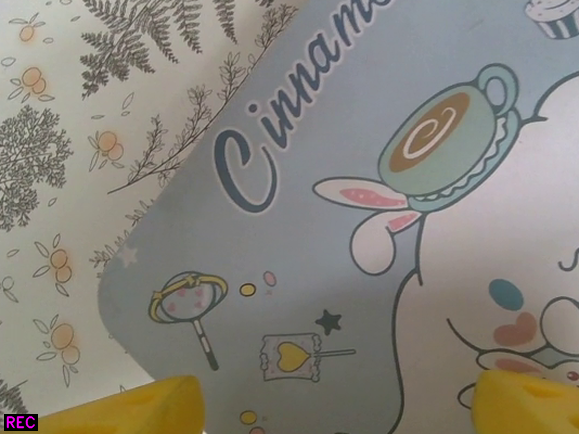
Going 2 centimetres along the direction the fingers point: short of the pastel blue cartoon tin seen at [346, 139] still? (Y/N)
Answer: Y.
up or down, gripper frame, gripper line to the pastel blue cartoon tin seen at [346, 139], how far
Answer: 4.9 centimetres up.
